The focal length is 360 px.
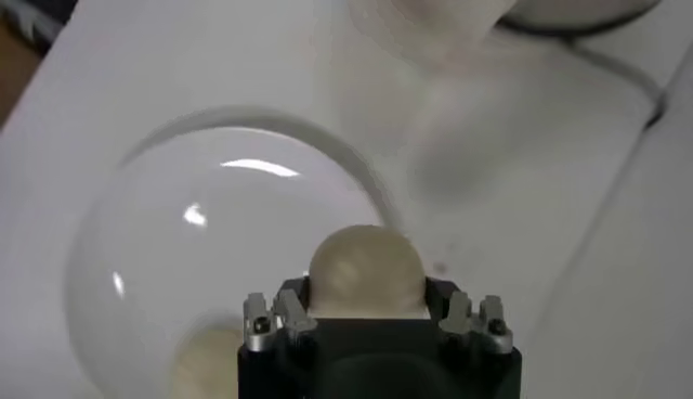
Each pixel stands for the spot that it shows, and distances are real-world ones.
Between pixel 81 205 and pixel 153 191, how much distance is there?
0.070 m

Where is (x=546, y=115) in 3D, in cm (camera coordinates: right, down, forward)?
(24.1, -10.5, 43.4)

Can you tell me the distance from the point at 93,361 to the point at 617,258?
25.36 inches

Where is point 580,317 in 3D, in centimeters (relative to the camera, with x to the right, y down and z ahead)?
(31.1, 15.6, 47.4)

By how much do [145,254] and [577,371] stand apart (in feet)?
1.859

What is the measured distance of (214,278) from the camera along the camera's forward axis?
15.15 inches

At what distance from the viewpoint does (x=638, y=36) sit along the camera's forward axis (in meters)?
0.448

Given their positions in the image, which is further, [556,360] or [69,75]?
[556,360]

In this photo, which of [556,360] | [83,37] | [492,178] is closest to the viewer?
[83,37]

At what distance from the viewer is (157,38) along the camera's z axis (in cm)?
35.3

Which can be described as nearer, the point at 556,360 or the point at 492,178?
the point at 492,178

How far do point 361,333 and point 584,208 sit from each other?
0.429m

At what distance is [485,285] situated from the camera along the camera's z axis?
446 mm

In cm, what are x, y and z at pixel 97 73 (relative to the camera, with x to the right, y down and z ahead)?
(-24.9, -12.6, 34.6)

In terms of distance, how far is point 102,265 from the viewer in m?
0.363

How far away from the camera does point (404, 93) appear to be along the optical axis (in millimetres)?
400

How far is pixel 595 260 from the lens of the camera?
1.538ft

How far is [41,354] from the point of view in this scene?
36.2 cm

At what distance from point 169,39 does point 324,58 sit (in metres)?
0.157

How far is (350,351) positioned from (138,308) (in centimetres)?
32.8

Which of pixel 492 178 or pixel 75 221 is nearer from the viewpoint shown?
pixel 75 221

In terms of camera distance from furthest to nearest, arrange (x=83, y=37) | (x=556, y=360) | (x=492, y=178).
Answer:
(x=556, y=360) > (x=492, y=178) > (x=83, y=37)

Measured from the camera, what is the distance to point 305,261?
0.400 metres
